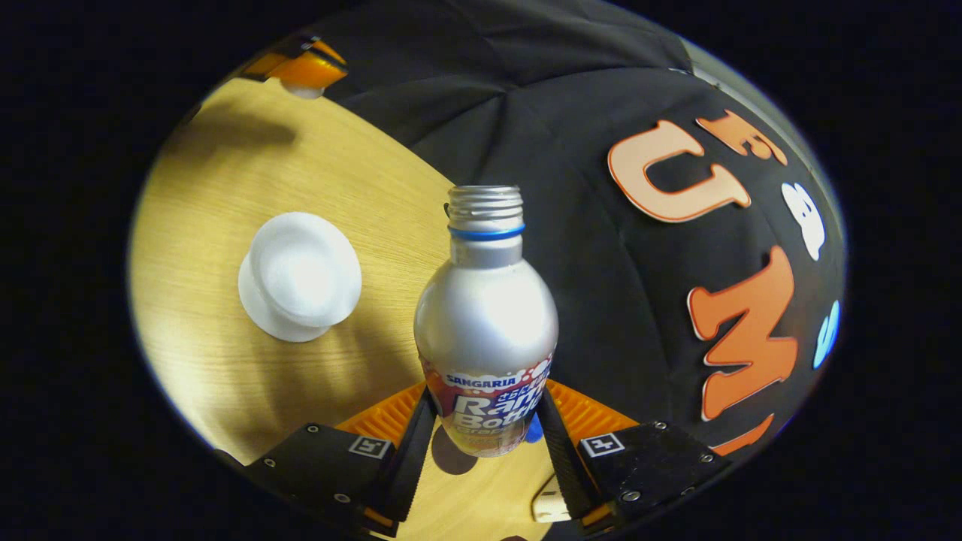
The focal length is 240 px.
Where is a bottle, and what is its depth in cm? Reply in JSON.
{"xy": [485, 316], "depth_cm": 7.4}
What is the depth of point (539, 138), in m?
0.507
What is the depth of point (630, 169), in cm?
39.7
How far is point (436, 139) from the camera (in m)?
0.581
